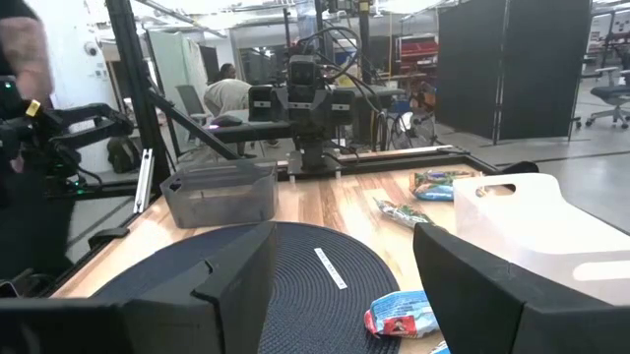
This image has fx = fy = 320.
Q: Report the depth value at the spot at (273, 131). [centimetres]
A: around 68cm
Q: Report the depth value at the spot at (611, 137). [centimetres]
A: around 384cm
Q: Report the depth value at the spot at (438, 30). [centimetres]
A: around 451cm
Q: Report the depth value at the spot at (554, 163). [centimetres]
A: around 325cm
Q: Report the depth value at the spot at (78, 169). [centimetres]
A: around 77cm
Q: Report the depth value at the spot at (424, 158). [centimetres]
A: around 79cm
